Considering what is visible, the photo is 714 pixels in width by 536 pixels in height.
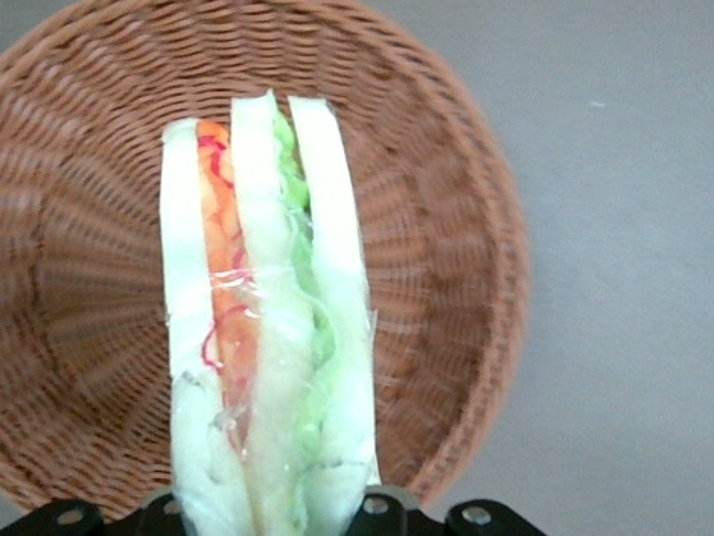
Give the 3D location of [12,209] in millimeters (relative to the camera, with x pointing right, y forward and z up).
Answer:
(-180, 301, 31)

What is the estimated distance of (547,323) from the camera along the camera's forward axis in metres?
0.338

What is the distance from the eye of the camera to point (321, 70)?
298 millimetres

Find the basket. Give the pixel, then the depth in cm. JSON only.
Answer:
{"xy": [29, 276], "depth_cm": 31.7}

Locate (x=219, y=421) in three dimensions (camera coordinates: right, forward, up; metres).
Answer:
(-0.027, 0.113, -0.030)

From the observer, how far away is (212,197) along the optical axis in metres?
0.134

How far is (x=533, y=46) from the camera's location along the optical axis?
12.99 inches

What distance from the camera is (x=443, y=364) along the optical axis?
0.303 metres

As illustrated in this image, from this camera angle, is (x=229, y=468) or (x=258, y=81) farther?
(x=258, y=81)

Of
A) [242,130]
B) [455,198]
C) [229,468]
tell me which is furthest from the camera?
[455,198]

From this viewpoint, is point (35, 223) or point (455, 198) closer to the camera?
point (455, 198)

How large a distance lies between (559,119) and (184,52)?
20.5cm

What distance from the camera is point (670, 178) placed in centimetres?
33.6

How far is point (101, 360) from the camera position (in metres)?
0.319

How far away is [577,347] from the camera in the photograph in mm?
339

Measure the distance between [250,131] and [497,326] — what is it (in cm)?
17.2

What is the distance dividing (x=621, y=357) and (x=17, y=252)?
339mm

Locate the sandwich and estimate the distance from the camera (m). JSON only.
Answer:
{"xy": [265, 354], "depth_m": 0.119}

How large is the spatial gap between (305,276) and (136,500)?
0.764 feet
